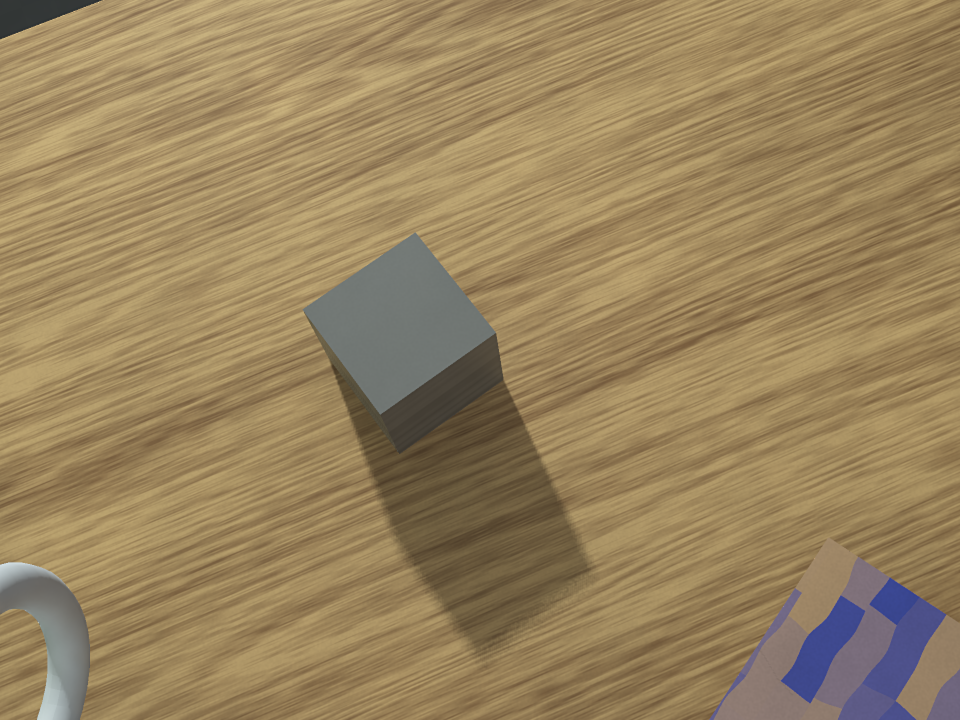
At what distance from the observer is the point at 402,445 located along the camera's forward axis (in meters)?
0.34

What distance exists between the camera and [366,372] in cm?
31.1

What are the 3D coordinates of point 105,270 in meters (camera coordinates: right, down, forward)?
(-0.112, -0.027, 0.367)

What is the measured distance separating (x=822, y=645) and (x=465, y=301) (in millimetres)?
127

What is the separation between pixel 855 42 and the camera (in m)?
0.38

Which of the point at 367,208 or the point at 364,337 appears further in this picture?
the point at 367,208

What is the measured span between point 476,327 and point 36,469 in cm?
13.5

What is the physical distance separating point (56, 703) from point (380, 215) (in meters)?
0.16

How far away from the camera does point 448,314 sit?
1.033ft

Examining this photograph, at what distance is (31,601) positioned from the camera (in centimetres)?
26.6

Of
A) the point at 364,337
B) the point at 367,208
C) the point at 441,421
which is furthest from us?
the point at 367,208

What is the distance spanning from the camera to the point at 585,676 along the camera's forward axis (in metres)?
0.32

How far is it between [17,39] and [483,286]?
0.584 feet

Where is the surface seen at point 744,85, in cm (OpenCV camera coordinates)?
(8.1, -8.4, 37.3)

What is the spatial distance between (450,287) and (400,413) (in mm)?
35

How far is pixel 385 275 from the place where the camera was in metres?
0.32

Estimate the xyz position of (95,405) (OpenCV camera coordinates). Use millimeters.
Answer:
(-111, 13, 352)

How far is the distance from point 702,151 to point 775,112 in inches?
1.02

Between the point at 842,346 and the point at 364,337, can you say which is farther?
the point at 842,346

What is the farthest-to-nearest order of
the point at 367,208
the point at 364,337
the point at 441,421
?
1. the point at 367,208
2. the point at 441,421
3. the point at 364,337

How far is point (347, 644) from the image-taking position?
323 mm

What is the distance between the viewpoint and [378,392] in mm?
309
